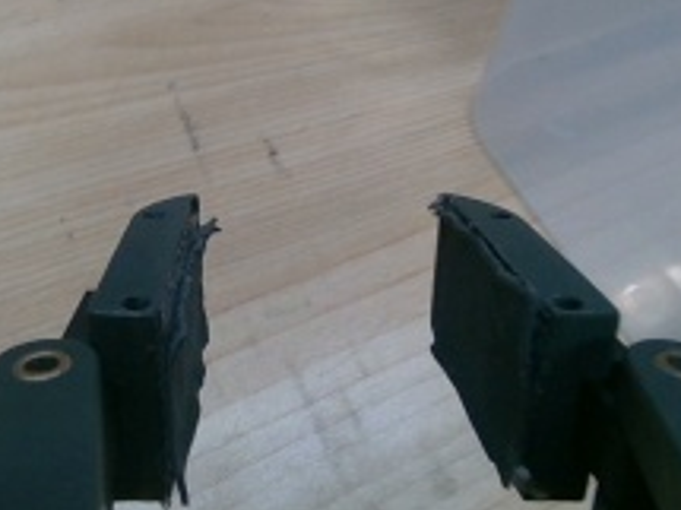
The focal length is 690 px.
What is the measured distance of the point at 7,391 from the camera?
2.55 inches

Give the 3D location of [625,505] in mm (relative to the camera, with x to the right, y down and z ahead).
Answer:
(28, 25, 74)

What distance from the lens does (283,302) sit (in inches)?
7.17

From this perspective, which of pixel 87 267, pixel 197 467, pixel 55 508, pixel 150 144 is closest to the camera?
pixel 55 508

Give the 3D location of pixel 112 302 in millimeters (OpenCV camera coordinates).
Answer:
(-26, 5, 75)

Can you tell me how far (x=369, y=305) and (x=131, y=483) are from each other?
0.367ft

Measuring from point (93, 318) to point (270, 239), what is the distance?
119mm

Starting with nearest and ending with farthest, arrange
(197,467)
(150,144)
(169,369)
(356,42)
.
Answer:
(169,369), (197,467), (150,144), (356,42)

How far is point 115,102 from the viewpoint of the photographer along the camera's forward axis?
0.208 m

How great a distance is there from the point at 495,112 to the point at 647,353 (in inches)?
5.73

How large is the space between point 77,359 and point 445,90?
7.10 inches

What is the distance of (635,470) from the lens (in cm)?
7.3

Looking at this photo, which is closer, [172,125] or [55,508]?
[55,508]

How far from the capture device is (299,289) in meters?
0.185

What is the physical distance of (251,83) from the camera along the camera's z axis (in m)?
0.219

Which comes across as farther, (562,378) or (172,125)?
(172,125)

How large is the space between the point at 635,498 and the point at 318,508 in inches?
3.84

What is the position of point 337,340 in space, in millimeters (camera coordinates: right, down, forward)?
(-1, 22, 179)

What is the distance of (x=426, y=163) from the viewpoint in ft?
0.693

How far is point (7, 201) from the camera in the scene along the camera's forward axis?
18.6cm

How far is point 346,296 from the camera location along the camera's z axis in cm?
18.5

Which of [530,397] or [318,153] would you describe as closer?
[530,397]
